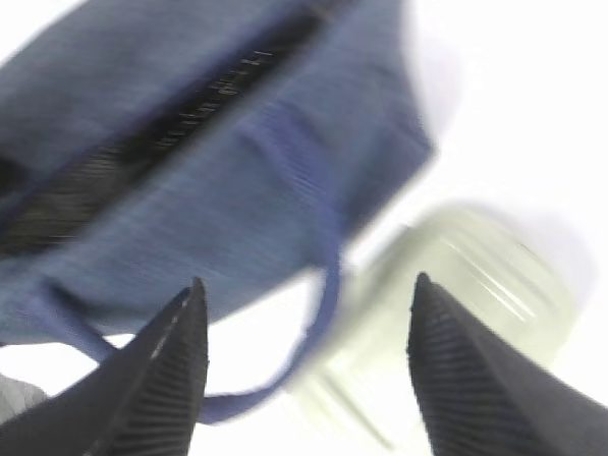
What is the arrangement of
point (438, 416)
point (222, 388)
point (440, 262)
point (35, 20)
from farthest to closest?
point (35, 20) > point (222, 388) > point (440, 262) > point (438, 416)

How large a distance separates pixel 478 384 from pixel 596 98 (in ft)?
0.958

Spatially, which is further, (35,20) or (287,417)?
(35,20)

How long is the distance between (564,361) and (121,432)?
0.277 m

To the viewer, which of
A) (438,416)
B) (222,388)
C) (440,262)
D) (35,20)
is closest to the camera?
(438,416)

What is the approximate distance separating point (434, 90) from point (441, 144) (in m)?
0.040

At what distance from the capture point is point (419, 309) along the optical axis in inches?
4.29

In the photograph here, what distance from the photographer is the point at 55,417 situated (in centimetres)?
6.9

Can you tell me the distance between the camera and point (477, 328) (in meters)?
0.094

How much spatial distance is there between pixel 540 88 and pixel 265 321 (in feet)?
0.784

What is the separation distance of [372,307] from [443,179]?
0.108 metres

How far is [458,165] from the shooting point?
325mm

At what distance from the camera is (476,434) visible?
0.263 ft

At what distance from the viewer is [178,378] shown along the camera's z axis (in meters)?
0.096

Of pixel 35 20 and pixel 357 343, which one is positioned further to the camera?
pixel 35 20

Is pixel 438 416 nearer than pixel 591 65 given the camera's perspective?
Yes

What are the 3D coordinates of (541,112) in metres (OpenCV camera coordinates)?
(0.150, -0.073, 0.314)

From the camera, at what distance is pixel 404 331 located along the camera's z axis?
26.3 centimetres

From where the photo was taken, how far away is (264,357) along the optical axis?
0.348 meters

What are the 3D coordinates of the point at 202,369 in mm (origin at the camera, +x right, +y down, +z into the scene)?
(-22, 31, 112)

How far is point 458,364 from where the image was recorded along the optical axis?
8.8 cm

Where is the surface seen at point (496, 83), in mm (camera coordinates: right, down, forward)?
(128, -96, 328)
